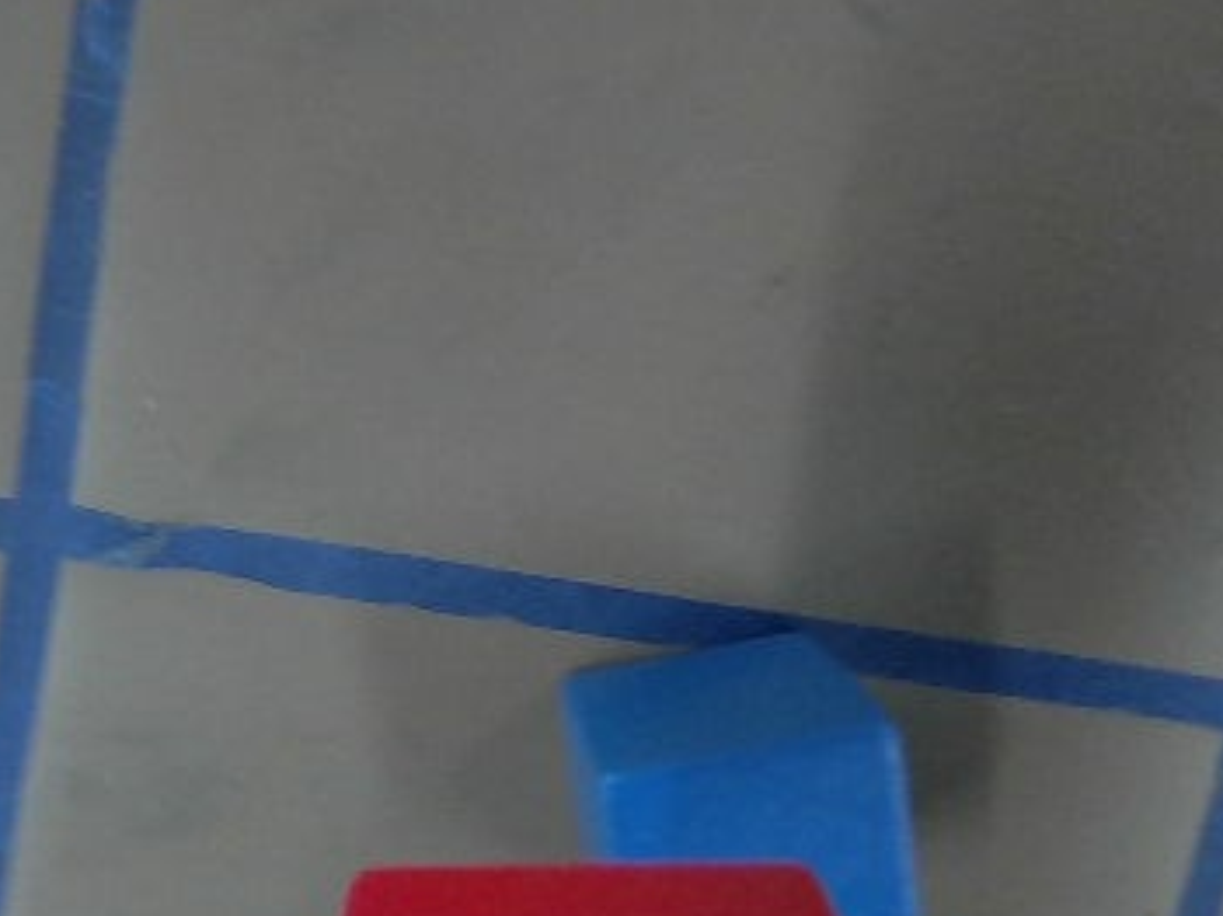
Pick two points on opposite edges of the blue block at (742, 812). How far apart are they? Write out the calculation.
Actual size: about 5.1 cm
Endpoints: (586, 834), (904, 791)
Apparent size = sqrt((904 - 586)^2 + (834 - 791)^2) = 321 px
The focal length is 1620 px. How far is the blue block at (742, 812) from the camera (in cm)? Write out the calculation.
Depth = focal length * actual size / apparent size = 1620 * 5.1 / 321 = 25.7 cm
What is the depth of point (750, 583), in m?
0.302
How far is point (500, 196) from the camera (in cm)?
28.4
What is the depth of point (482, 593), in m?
0.297
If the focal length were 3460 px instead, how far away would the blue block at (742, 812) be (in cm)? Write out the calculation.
Depth = focal length * actual size / apparent size = 3460 * 5.1 / 321 = 55.0 cm
